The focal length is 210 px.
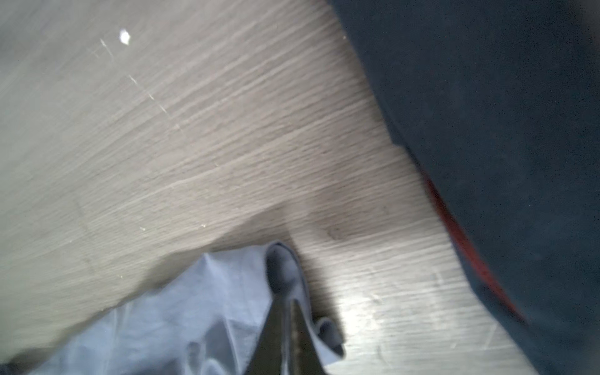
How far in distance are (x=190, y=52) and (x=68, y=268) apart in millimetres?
218

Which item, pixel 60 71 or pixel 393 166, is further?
pixel 60 71

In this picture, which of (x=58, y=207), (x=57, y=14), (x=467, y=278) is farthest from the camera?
(x=58, y=207)

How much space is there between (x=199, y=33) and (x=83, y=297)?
9.35 inches

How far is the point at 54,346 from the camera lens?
22.3 centimetres

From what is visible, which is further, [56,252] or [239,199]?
[56,252]

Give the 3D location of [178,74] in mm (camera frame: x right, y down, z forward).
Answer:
(-70, -66, 130)

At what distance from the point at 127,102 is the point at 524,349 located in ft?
0.84

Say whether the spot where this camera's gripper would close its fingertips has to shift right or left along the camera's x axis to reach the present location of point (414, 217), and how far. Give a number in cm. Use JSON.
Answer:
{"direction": "right", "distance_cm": 5.8}

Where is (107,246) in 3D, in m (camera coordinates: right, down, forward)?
(-0.154, 0.045, 0.174)

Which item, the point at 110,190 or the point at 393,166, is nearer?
the point at 393,166

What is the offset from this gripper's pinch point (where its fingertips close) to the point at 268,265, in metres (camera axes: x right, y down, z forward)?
(-0.015, -0.008, 0.029)

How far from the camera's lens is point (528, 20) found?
0.255ft

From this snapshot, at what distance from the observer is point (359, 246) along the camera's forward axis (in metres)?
0.11

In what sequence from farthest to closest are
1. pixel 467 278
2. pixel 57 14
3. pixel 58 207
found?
pixel 58 207 → pixel 57 14 → pixel 467 278

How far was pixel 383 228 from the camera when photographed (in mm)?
107

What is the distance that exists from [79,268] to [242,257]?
180 millimetres

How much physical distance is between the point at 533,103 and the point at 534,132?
0.033 feet

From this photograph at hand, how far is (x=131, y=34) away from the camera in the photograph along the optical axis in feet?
0.45

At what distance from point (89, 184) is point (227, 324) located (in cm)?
15.2

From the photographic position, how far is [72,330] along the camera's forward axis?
0.681ft

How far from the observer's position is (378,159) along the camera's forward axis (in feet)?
0.34

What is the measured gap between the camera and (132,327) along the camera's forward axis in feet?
0.54

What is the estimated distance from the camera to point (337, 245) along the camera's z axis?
115mm

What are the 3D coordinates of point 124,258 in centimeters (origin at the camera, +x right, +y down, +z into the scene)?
(-13.5, 5.3, 16.9)

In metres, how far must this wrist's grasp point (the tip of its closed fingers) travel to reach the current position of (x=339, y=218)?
0.05

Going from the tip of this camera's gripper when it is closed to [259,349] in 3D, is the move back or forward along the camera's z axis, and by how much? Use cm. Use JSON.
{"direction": "back", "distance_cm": 3.2}
